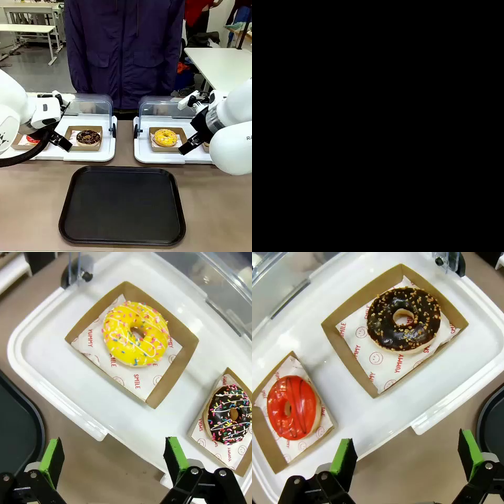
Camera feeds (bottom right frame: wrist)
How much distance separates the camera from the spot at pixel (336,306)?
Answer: 11.2 in.
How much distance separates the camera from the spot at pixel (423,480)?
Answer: 8.5 in.
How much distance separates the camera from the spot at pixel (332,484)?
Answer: 3.3 in.
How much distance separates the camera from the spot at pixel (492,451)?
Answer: 7.8 in.
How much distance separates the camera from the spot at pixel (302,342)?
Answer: 11.5 in.
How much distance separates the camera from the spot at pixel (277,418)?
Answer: 9.4 in.
